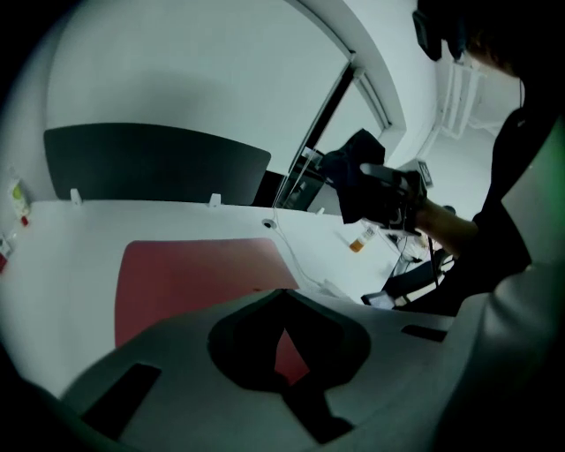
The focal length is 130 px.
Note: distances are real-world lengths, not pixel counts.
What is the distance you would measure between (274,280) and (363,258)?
572 millimetres

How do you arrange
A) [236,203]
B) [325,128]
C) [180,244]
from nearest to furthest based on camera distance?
1. [180,244]
2. [236,203]
3. [325,128]

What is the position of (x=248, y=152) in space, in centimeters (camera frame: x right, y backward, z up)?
(-10.9, -38.8, 23.6)

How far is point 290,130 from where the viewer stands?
55.6 centimetres

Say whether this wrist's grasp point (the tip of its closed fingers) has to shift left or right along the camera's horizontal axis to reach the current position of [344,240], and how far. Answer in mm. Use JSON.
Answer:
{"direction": "right", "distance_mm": 350}

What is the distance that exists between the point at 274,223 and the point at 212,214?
24.1 cm

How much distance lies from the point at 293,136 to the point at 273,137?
0.364ft

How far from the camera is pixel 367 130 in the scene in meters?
0.81

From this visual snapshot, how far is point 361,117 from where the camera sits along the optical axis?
2.324ft

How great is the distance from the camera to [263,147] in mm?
559

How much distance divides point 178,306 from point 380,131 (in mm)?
1592

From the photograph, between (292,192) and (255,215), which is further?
(292,192)

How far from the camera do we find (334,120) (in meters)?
0.66

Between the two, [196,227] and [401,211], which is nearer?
[401,211]

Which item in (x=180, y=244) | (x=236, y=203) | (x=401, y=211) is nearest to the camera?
(x=401, y=211)

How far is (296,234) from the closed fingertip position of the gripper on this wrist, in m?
0.45

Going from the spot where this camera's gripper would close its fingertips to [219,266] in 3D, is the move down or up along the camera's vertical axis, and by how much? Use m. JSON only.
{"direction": "down", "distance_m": 0.047}

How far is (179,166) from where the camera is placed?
12.27 inches

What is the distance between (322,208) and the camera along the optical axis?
2.644 feet

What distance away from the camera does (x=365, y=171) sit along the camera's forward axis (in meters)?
0.18

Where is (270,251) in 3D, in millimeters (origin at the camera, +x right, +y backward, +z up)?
(-39, -421, -81)

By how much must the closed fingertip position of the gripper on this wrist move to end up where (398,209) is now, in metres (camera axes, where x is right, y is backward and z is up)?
(0.203, -0.087, 0.083)

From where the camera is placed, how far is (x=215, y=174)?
0.39 meters

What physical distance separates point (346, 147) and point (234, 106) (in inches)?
17.98

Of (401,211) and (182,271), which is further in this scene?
(182,271)

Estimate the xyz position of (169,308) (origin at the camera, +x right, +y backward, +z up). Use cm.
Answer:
(-21.4, -18.4, -15.7)

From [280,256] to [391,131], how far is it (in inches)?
55.02
